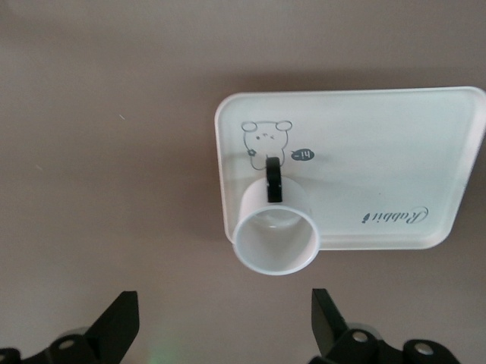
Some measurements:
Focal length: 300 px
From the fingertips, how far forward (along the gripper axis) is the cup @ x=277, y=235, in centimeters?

~23.7 cm

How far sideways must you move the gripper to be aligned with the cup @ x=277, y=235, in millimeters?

53 mm right

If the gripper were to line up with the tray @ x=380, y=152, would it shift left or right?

right

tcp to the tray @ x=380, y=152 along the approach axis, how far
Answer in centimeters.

~20.0 cm

